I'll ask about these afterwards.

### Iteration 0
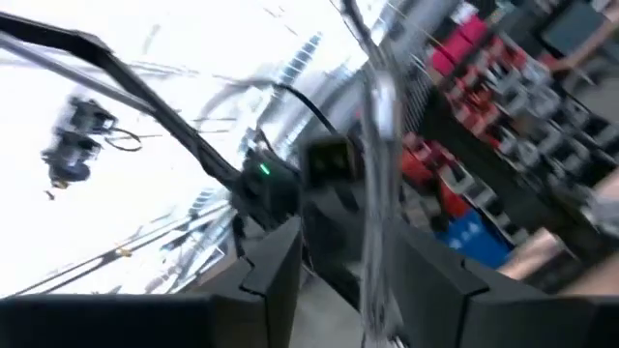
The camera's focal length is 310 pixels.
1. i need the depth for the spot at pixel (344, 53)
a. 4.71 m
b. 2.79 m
a. 4.71 m
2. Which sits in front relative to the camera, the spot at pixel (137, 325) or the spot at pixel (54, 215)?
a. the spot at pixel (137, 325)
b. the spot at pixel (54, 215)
a. the spot at pixel (137, 325)
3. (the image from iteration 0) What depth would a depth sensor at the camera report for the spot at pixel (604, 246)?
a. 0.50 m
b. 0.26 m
a. 0.50 m

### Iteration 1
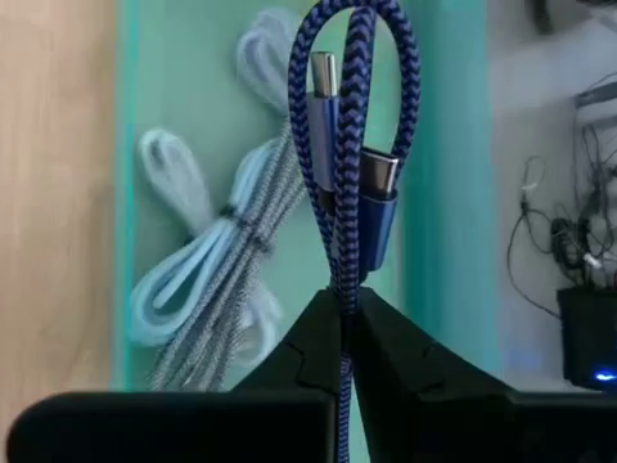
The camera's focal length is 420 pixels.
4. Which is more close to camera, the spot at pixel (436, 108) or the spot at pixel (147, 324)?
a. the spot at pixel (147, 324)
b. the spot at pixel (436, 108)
a. the spot at pixel (147, 324)
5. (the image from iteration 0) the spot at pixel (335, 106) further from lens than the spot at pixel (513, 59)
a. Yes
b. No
a. Yes
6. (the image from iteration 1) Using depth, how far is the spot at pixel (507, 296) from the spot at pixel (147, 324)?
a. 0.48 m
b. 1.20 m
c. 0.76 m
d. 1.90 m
d. 1.90 m
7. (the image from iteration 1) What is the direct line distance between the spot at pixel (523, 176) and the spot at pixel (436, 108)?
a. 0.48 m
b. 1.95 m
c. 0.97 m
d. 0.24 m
b. 1.95 m
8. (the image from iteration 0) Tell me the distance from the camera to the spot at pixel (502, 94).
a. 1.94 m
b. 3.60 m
a. 1.94 m
